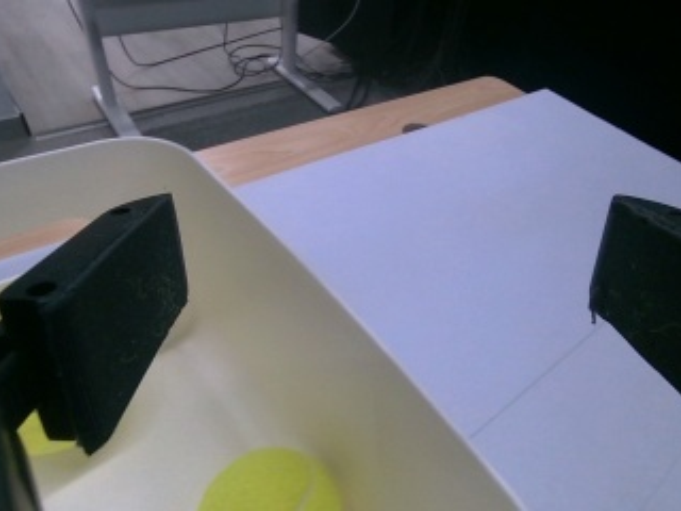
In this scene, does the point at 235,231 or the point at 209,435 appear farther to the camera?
the point at 209,435

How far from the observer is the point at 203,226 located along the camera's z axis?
0.798 feet

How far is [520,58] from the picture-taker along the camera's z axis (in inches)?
56.56

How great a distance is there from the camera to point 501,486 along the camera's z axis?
133mm

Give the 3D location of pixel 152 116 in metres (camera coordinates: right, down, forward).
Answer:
(-0.707, -0.525, 1.763)

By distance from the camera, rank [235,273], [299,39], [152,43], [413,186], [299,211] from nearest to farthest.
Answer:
[235,273], [299,211], [413,186], [152,43], [299,39]

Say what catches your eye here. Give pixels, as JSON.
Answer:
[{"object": "ball", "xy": [271, 484]}]

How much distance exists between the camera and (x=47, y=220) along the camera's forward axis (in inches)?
9.02

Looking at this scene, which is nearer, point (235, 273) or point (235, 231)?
point (235, 231)

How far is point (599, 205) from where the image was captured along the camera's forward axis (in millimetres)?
495

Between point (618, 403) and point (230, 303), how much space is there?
0.914ft

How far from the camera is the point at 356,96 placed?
2.080 metres

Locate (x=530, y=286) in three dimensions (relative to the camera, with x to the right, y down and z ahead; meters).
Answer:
(0.166, 0.027, 0.395)

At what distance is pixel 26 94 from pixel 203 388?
1957 mm

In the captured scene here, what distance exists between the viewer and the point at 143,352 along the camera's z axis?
8.1cm

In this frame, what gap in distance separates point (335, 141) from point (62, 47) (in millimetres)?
2094

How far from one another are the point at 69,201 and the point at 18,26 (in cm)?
256.6

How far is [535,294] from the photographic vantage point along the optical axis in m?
0.387
